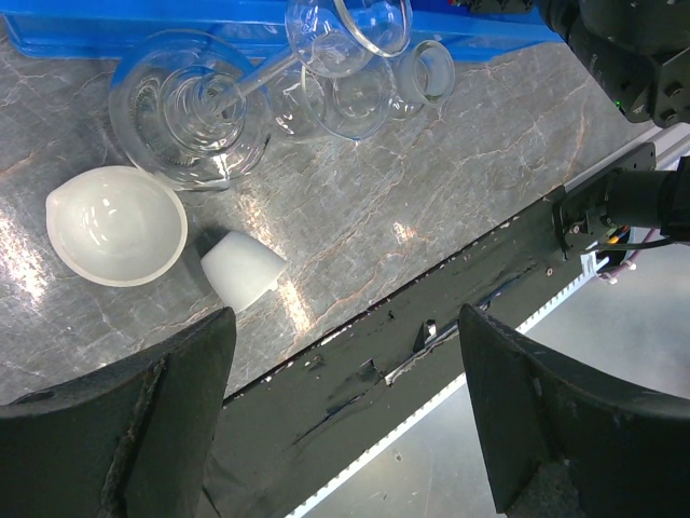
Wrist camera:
Camera distance of the small white cup at 243,269? Roughly 245 mm.
Could you work out the distance between the white bowl at 115,221 and the small white cup at 243,269? 71 mm
Is the small white cup at 243,269 more than 83 mm in width? no
